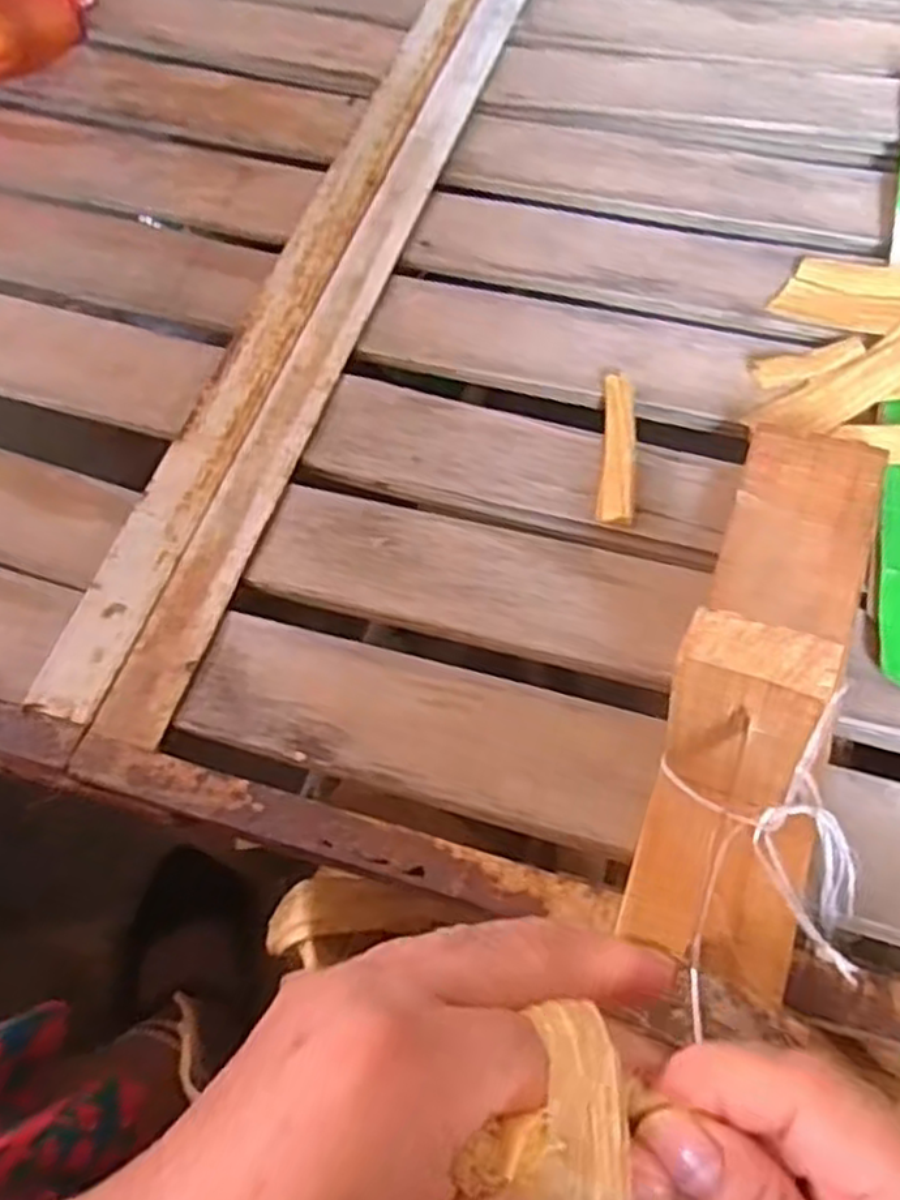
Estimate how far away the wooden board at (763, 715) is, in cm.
32.1
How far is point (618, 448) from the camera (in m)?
0.43
